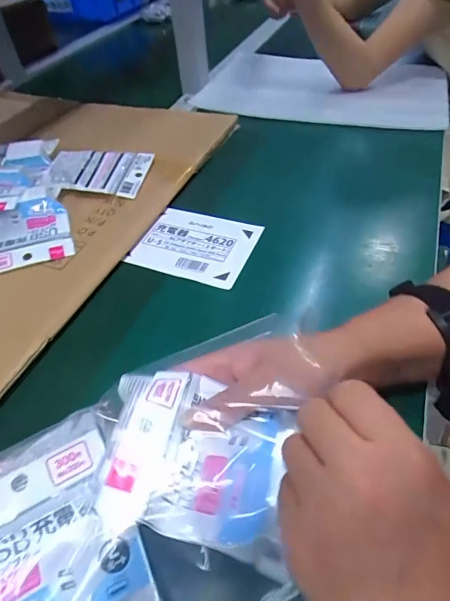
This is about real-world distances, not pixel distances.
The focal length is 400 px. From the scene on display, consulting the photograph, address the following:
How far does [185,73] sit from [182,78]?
17 mm

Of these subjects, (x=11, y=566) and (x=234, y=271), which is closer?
(x=11, y=566)

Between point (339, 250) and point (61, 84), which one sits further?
point (61, 84)

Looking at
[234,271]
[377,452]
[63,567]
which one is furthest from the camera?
[234,271]

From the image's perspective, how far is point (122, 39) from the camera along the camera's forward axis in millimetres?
1354

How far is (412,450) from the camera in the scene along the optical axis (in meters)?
0.153

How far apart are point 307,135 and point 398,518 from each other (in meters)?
0.613

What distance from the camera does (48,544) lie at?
21.8 cm

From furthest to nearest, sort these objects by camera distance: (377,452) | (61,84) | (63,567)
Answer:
(61,84) > (63,567) > (377,452)

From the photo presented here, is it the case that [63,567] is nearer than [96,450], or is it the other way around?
[63,567]

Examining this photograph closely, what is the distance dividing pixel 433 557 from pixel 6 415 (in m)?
0.454

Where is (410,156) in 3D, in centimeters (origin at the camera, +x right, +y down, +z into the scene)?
(30.4, -23.6, 65.0)

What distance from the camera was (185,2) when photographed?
2.096ft

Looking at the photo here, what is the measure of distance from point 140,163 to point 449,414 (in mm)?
461

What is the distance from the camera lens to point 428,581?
13.8 cm

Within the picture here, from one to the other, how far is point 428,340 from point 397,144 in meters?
0.453

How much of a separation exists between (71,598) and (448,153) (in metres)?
0.950

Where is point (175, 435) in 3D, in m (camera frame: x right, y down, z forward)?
(-0.029, 0.079, 0.231)

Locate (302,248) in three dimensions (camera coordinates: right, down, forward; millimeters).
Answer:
(169, -112, 864)

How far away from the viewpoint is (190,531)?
0.201m

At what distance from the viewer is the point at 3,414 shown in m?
0.455

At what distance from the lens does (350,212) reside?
2.597 ft

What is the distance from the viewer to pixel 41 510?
22.5 centimetres
